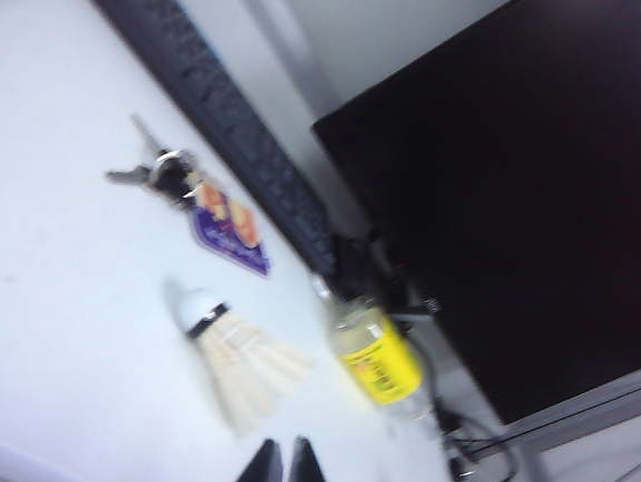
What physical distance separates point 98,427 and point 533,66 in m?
0.459

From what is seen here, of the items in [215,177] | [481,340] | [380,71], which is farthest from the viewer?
[481,340]

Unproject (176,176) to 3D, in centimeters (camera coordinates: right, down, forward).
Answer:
(-9.9, -4.5, 35.5)

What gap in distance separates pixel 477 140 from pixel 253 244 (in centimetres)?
25.2

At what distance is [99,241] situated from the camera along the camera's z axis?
27.2 centimetres

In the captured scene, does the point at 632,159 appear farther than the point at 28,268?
Yes

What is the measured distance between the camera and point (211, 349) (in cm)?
29.0

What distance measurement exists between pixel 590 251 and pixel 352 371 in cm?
31.6

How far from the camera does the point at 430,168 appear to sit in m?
0.525

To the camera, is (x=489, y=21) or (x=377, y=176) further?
(x=377, y=176)

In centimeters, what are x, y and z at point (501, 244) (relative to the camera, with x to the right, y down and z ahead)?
(20.9, 0.4, 57.5)

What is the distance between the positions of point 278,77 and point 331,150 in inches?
4.59

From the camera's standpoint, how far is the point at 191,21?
1.658ft

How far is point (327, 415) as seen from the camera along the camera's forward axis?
42.8 centimetres

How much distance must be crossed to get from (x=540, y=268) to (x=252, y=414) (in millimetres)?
425

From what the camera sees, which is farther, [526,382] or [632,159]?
[526,382]

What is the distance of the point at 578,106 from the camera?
1.615ft

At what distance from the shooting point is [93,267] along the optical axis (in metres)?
0.259

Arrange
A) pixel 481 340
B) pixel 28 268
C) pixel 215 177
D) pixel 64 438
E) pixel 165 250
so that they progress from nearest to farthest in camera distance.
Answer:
pixel 64 438 → pixel 28 268 → pixel 165 250 → pixel 215 177 → pixel 481 340

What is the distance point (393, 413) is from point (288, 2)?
475mm

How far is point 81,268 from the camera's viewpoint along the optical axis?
25.2cm

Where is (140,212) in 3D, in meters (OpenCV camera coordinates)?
(-0.112, -0.017, 0.319)

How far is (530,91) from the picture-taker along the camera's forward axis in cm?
48.4
